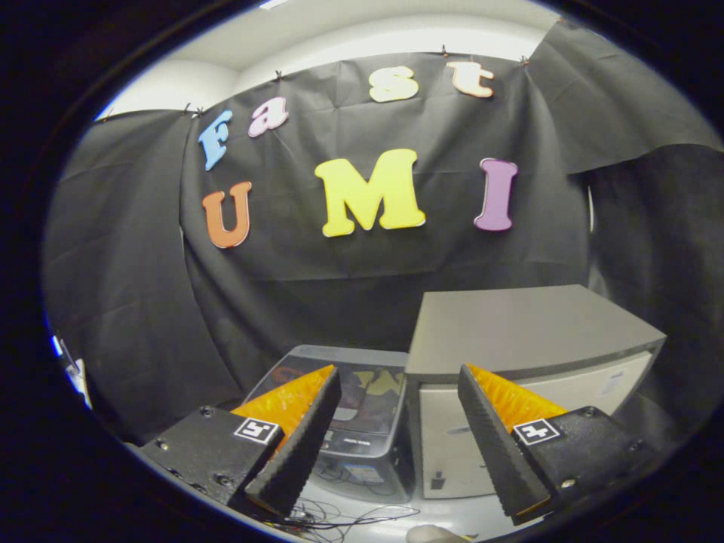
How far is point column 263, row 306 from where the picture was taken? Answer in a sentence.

Point column 263, row 306 appears at a camera distance of 1.034 m.

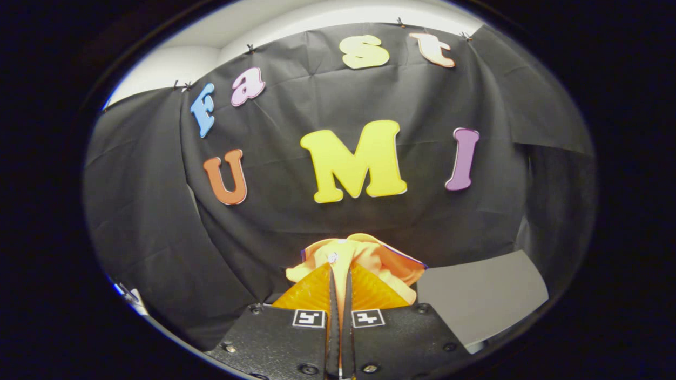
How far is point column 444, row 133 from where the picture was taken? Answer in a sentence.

Point column 444, row 133 appears at a camera distance of 0.533 m.

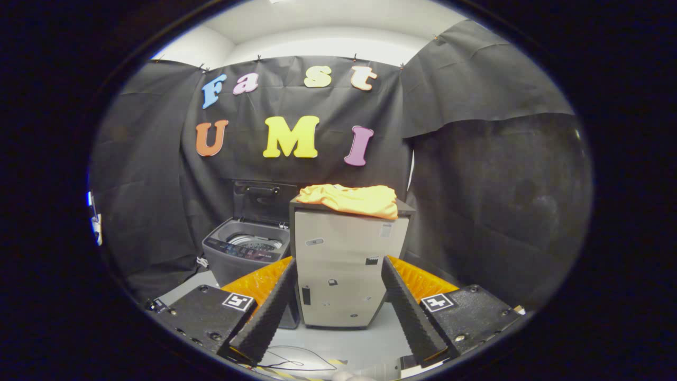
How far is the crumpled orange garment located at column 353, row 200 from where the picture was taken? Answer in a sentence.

The crumpled orange garment located at column 353, row 200 appears at a camera distance of 0.524 m.

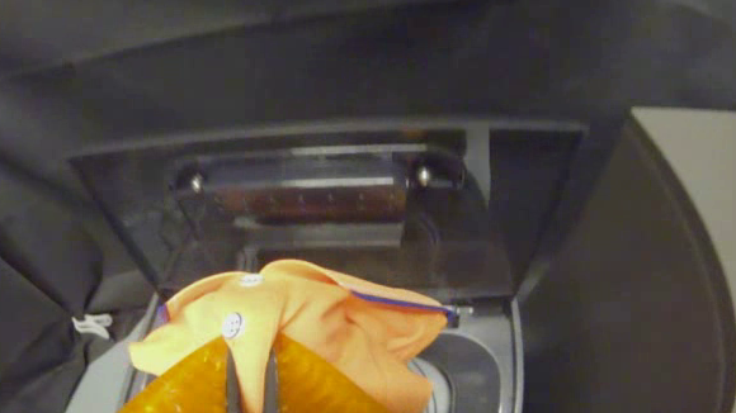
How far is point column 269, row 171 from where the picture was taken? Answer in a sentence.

Point column 269, row 171 appears at a camera distance of 0.249 m.

